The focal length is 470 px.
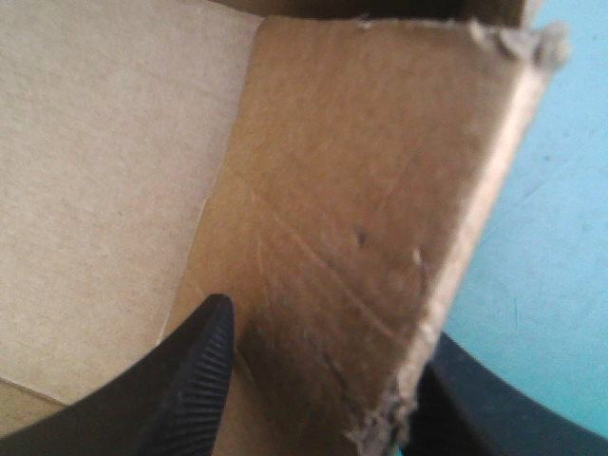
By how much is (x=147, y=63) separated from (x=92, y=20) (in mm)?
24

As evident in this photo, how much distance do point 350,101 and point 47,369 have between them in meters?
0.18

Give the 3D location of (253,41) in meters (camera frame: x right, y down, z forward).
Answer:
(-0.017, -0.057, 0.163)

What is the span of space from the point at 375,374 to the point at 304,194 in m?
0.04

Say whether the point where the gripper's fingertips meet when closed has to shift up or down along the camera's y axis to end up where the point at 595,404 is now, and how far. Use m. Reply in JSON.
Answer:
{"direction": "down", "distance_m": 0.041}

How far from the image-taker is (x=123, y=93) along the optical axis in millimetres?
173

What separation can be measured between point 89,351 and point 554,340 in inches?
7.19

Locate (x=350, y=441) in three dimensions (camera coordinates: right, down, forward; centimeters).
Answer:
(0.8, 4.2, 8.4)

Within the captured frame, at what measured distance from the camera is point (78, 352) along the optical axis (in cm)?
19.9

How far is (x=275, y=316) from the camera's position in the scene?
11.3 centimetres

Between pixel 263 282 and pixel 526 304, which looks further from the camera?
pixel 526 304

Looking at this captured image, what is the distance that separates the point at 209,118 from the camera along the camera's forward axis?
0.558ft

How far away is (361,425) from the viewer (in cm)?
8.2

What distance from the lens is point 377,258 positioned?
0.09 metres

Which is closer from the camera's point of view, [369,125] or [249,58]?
[369,125]

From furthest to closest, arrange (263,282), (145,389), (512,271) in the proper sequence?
(512,271) > (263,282) > (145,389)

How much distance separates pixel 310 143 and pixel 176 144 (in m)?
0.08

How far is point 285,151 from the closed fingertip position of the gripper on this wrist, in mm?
47

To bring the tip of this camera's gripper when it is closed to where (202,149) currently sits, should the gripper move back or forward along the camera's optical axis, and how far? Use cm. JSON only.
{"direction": "forward", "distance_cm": 5.1}

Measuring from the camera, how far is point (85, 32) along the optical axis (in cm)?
17.0

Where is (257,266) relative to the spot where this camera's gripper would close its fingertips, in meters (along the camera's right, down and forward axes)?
(-0.014, -0.016, 0.004)

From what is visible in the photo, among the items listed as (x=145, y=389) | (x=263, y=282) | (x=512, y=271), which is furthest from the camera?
(x=512, y=271)

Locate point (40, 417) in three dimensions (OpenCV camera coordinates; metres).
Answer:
(-0.111, 0.090, 0.200)

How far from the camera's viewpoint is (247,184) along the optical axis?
14.4cm

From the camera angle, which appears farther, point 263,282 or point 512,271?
point 512,271

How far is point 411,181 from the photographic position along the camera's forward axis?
0.08 metres

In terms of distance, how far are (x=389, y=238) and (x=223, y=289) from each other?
0.07m
